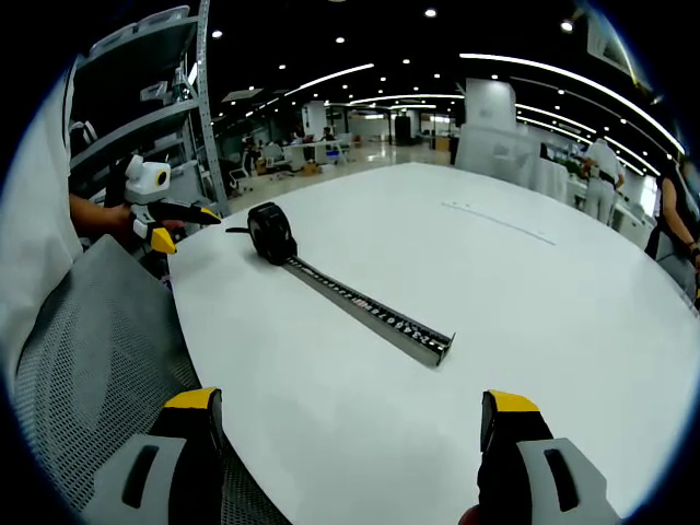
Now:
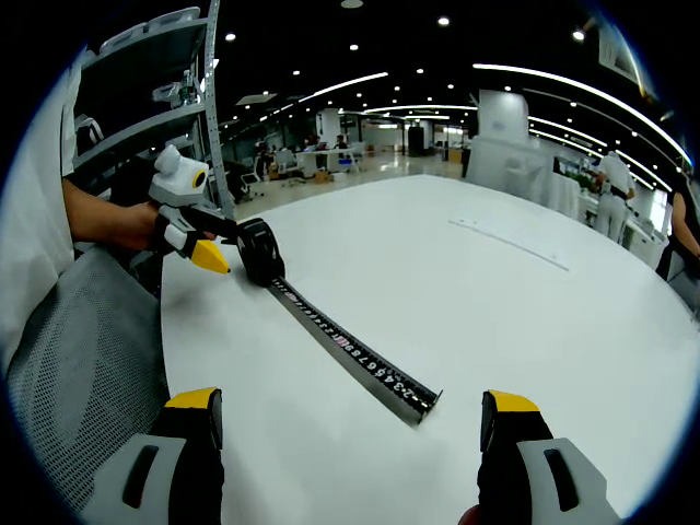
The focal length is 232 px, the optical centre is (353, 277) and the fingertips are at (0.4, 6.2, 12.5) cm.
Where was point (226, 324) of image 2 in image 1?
[245, 303]
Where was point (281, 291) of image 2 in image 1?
[297, 267]
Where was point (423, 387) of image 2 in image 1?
[437, 334]
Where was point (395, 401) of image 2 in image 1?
[414, 349]
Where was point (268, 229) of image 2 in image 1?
[280, 211]
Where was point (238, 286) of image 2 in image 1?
[253, 266]
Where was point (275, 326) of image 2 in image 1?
[293, 300]
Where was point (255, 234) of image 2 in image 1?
[269, 216]
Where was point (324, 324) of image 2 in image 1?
[342, 290]
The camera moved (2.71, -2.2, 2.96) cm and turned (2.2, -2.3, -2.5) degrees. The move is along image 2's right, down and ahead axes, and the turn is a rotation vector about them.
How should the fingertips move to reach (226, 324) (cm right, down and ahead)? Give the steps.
Same point in image 1: (245, 303)
Lens distortion: too large to triangulate
Depth by eye ≈ 24.7 cm
Right of the camera ≈ -15.3 cm
Down from the camera ≈ 5.6 cm
Offset = (right, down, depth) - fingertips = (-15.3, 5.6, 24.7) - (0.4, 6.2, 12.5) = (-15.7, -0.6, 12.2) cm
Between the fingers? no
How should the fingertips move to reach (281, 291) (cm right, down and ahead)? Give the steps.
Same point in image 1: (297, 267)
Lens distortion: small
Without the rotation = (297, 267) rotated by (-2.2, 2.3, 2.5) degrees = (307, 274)
Disparity in x = 307 - 281 = 26 px
Pixels from centre = 307 - 353 = -46 px
Depth = (focal length * move right - pixels from centre * move ahead) / disparity = (232 * 2.71 - (-46) * 2.96) / 26 = (628.72 - (-136.16)) / 26 = 764.88 / 26 = 29.4 cm
Right of the camera ≈ -9.4 cm
Down from the camera ≈ 1.8 cm
Offset = (right, down, depth) - fingertips = (-9.4, 1.8, 29.4) - (0.4, 6.2, 12.5) = (-9.8, -4.4, 16.9) cm
Between the fingers? no
